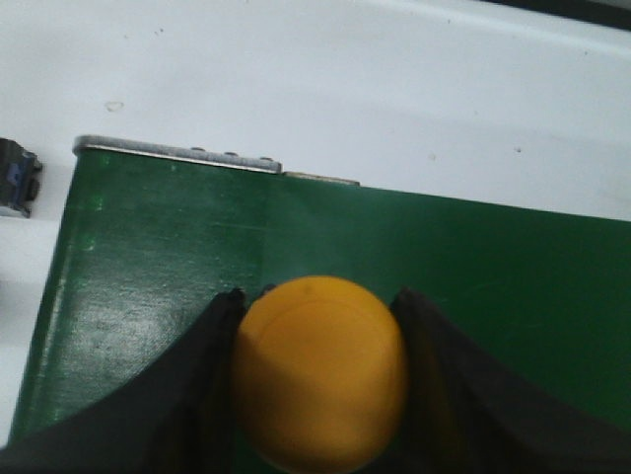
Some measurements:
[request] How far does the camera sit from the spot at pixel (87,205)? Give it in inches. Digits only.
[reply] 7.1
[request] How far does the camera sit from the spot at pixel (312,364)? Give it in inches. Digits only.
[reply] 4.0
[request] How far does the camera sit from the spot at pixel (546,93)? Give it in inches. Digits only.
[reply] 12.1
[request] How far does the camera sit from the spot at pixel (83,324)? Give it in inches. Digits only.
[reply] 6.6
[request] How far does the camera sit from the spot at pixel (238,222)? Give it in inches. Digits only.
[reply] 7.3
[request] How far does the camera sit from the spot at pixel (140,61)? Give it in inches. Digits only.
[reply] 10.7
